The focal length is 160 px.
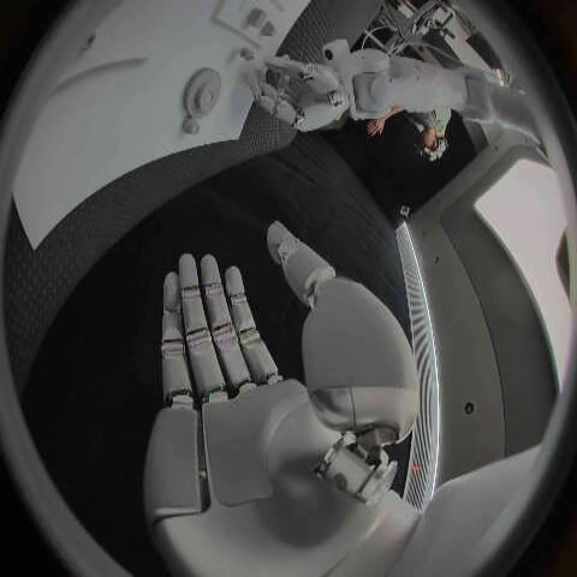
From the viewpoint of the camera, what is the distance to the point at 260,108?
308 millimetres

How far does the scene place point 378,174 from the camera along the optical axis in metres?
2.28

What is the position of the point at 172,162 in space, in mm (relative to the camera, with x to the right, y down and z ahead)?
(-183, -165, 198)

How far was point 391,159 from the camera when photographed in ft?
6.70

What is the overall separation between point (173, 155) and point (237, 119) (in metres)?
0.15

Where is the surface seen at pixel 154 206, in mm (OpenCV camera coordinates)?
(-225, -114, 214)

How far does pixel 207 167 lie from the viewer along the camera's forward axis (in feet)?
0.96

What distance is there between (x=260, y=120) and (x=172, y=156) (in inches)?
10.82

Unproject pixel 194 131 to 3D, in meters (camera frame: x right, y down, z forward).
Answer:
(-0.128, -0.179, 0.168)

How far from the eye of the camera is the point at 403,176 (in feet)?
6.83

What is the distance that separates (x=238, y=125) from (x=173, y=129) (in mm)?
168

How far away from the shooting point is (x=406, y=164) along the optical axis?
6.301 ft

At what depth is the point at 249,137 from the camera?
1.198ft

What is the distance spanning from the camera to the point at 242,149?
1.235ft

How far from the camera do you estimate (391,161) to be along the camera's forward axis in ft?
6.77
